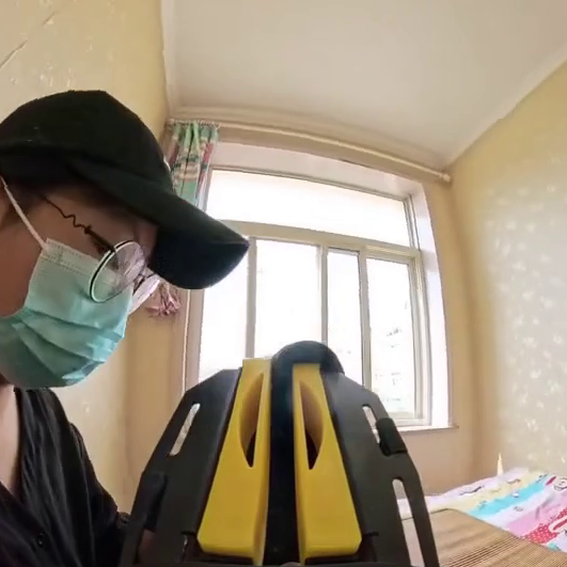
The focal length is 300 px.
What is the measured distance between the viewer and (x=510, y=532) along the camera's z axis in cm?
67.0

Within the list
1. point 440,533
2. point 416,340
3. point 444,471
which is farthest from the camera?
point 416,340

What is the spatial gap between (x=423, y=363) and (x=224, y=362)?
1.481 meters

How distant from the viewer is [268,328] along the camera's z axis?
1.965 meters

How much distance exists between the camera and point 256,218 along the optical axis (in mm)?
2338

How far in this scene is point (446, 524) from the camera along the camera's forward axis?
2.773 feet

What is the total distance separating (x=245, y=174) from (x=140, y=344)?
1602mm

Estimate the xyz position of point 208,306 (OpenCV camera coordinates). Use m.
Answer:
(-0.494, 0.143, 1.943)

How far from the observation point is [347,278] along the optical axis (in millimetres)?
2261

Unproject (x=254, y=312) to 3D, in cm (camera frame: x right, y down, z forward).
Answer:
(-19.2, 18.8, 199.0)

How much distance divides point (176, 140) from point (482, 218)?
7.517 ft

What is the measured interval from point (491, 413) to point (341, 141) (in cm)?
236.1

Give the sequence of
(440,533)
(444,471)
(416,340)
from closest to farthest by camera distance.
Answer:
(440,533), (444,471), (416,340)

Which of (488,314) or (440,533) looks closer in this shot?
(440,533)

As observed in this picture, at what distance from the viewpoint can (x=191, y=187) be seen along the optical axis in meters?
1.867

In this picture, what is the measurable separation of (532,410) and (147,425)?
95.62 inches

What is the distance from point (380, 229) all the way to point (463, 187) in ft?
2.733

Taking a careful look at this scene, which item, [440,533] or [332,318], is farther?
[332,318]

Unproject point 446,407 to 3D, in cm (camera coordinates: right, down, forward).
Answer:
(119.1, 81.6, 181.8)

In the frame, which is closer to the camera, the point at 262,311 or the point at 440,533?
the point at 440,533

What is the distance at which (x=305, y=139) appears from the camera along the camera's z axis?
2.319 m

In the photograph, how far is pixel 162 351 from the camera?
5.567ft

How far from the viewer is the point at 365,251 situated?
2375mm
